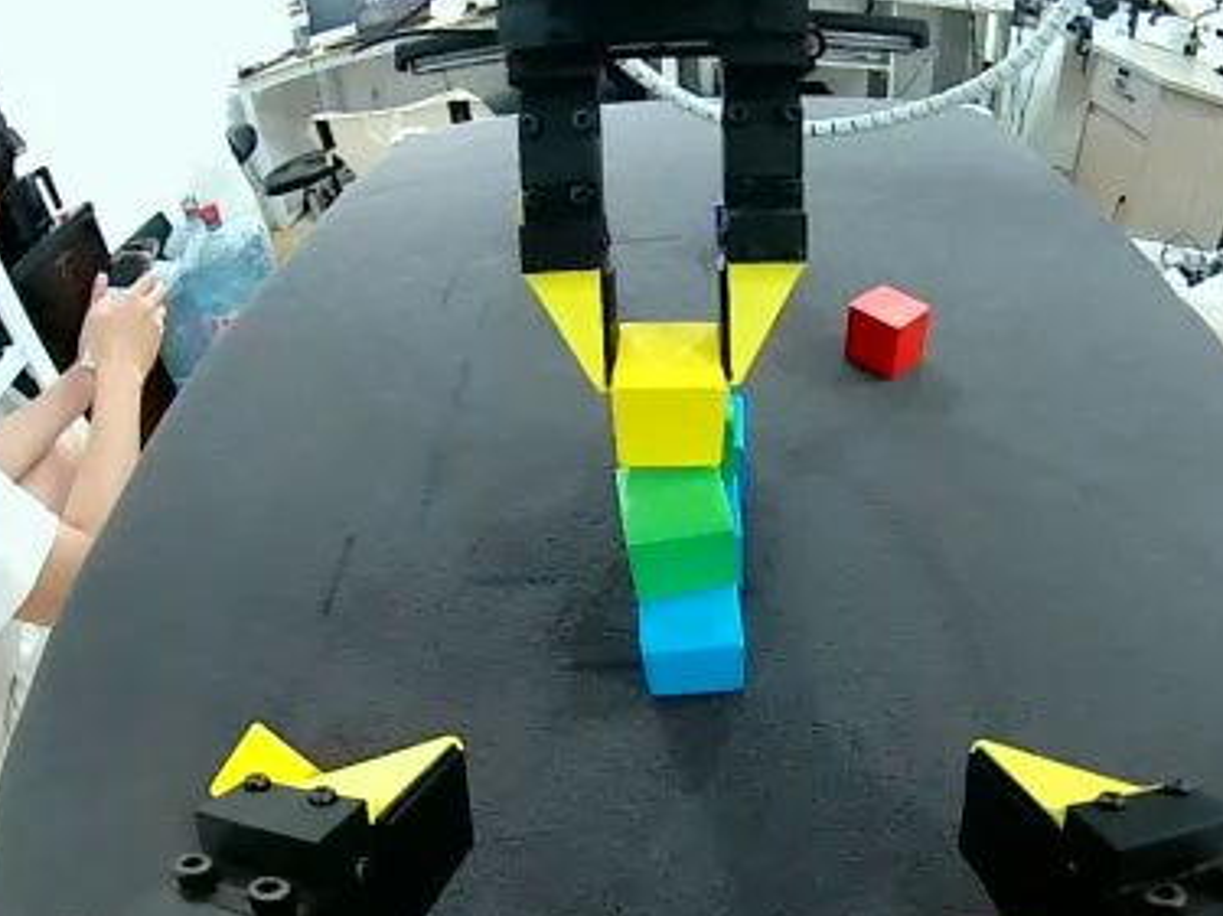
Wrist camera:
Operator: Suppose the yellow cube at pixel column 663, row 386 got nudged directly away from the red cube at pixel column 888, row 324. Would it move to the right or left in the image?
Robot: Left
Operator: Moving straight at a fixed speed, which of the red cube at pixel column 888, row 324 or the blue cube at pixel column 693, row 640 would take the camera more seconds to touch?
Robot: The red cube
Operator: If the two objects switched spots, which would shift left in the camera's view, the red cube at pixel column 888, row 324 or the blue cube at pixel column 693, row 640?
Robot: The red cube
